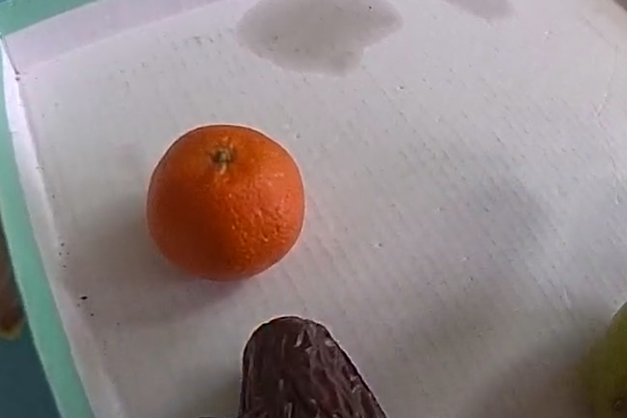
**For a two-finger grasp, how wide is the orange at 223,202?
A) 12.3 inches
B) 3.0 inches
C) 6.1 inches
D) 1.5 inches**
D) 1.5 inches

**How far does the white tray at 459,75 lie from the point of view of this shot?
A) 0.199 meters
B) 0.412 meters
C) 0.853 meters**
A) 0.199 meters

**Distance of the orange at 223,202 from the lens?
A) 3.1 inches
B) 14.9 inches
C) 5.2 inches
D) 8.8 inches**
C) 5.2 inches

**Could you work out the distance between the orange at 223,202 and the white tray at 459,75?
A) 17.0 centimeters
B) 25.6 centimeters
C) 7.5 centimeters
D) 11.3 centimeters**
D) 11.3 centimeters

